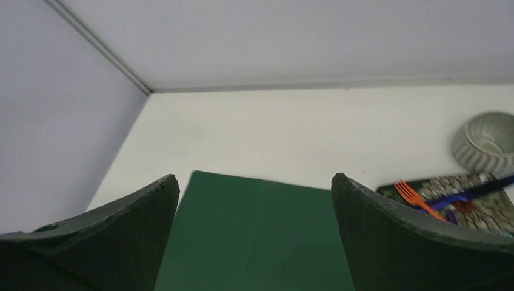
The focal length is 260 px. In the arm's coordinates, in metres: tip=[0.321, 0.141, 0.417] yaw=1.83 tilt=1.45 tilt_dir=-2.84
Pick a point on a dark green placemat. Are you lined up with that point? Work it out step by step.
Dark green placemat: at (254, 240)
Going straight down, the gripper lands at: (337, 270)
Error right in the image ≈ -0.160 m
Error up in the image ≈ 0.064 m
Image right, in the arm's axes = (cos(yaw), sin(yaw)) = (cos(1.83), sin(1.83)) = (-0.256, 0.967)
Image up, in the arm's axes = (-sin(yaw), cos(yaw)) = (-0.967, -0.256)
Move = error right × image right + error up × image up = -0.160 × (-0.256, 0.967) + 0.064 × (-0.967, -0.256) = (-0.021, -0.171) m
Target = tip + move = (0.321, 0.141) + (-0.021, -0.171) = (0.300, -0.030) m
Distance to move = √((-0.021)² + (-0.171)²) = 0.172 m
Lined up (within 0.02 m)? 0.172 ≥ 0.02, so no
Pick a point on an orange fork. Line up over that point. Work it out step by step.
Orange fork: at (409, 194)
Going straight down, the gripper lands at: (337, 270)
Error right in the image ≈ 0.146 m
Error up in the image ≈ 0.115 m
Image right, in the arm's axes = (cos(yaw), sin(yaw)) = (cos(1.83), sin(1.83)) = (-0.256, 0.967)
Image up, in the arm's axes = (-sin(yaw), cos(yaw)) = (-0.967, -0.256)
Move = error right × image right + error up × image up = 0.146 × (-0.256, 0.967) + 0.115 × (-0.967, -0.256) = (-0.149, 0.112) m
Target = tip + move = (0.321, 0.141) + (-0.149, 0.112) = (0.172, 0.253) m
Distance to move = √((-0.149)² + 0.112²) = 0.186 m
Already lined up (within 0.02 m)? 0.186 ≥ 0.02, so no
